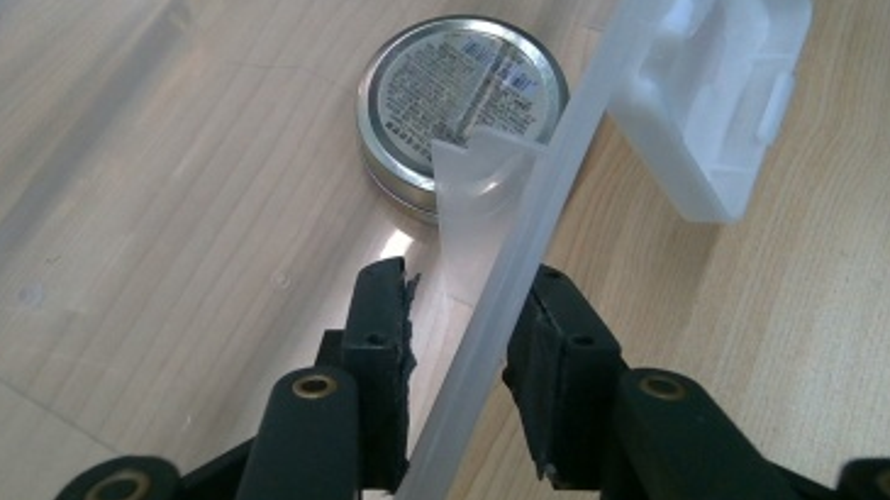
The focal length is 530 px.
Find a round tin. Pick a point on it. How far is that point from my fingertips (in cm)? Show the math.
Where the fingertips would meet: pixel (450, 308), depth ~ 11.4 cm
Round tin: pixel (459, 74), depth ~ 16.9 cm
Ahead = object depth - fingertip depth = 16.9 - 11.4 = 5.5 cm
Right of the fingertips ~ 0.8 cm
Down from the fingertips ~ -7.1 cm
Total distance = sqrt(ahead**2 + right**2 + down**2) = sqrt(5.5**2 + 0.8**2 + (-7.1)**2) = 9.0 cm
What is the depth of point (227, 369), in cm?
17.2
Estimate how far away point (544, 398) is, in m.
0.08
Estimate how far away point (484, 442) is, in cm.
15.9
